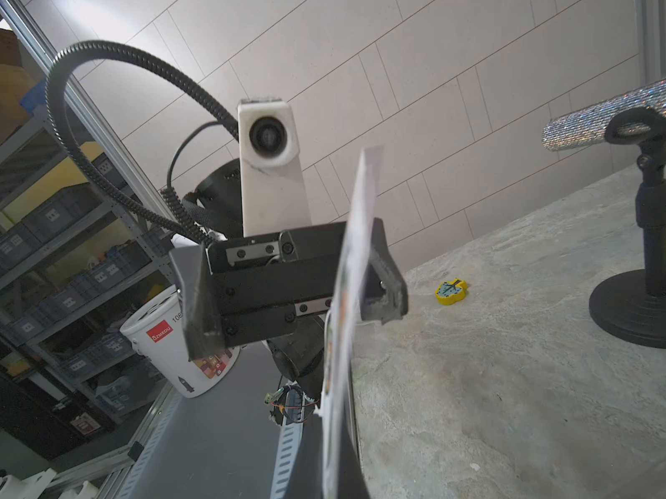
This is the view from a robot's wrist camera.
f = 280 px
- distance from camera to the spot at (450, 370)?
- The spot at (450, 370) lies at roughly 15.9 inches from the camera.
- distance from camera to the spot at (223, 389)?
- The spot at (223, 389) lies at roughly 25.3 inches from the camera.
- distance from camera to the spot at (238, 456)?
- The spot at (238, 456) lies at roughly 17.9 inches from the camera.
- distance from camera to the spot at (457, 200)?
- The spot at (457, 200) lies at roughly 26.8 inches from the camera.
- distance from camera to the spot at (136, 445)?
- The spot at (136, 445) lies at roughly 23.5 inches from the camera.
